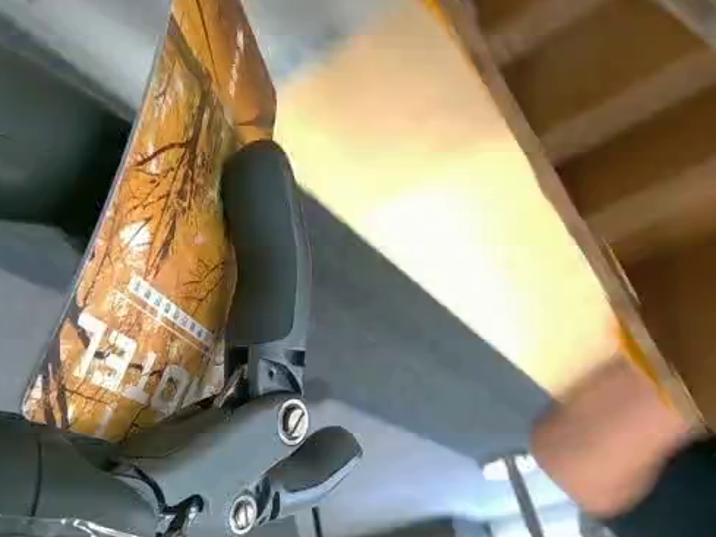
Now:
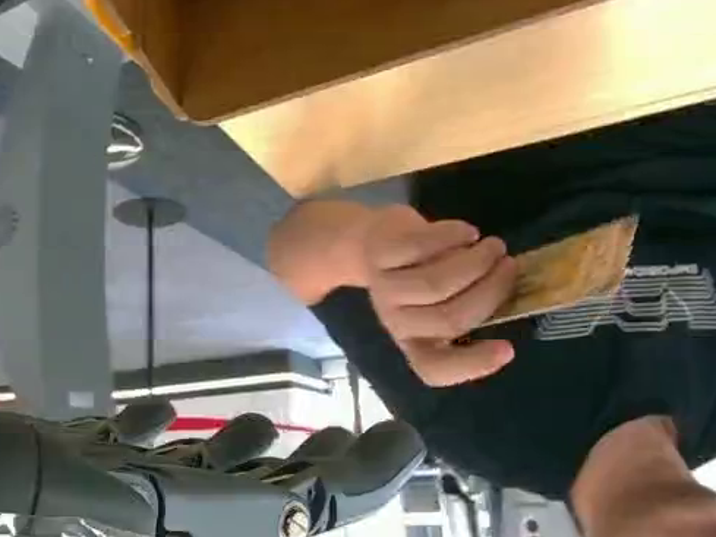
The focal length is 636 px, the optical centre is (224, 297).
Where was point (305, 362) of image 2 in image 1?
[471, 526]
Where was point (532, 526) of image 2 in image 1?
out of view
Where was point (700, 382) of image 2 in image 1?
out of view
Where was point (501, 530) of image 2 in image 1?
out of view
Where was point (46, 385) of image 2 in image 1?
out of view
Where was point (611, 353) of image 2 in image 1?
out of view
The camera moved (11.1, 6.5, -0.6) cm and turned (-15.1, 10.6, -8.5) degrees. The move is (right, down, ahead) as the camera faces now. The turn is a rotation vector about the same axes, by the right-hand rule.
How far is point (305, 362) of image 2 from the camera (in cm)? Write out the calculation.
Same point in image 1: (471, 526)
Lens distortion: small
Corrected for the turn = (471, 526) rotated by (15.1, -10.6, 8.5) degrees = (312, 365)
Disparity in x = 312 - 305 = 7 px, too small to triangulate
Depth by eye: about 579.9 cm
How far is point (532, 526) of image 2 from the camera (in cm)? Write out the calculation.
Same point in image 1: out of view, so can't triangulate
Depth by eye: about 162.1 cm
